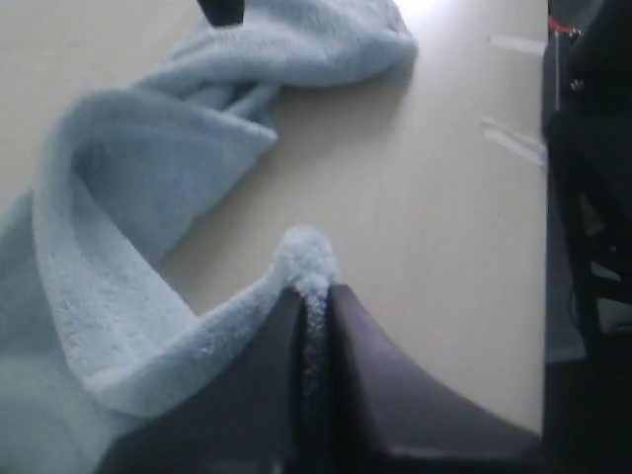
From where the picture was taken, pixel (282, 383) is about 7 centimeters away.
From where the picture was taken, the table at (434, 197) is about 37 centimeters away.
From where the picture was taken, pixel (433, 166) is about 39 centimeters away.
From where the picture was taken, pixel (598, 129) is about 41 centimeters away.
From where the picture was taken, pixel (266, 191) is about 36 centimeters away.
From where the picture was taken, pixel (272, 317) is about 10 centimeters away.
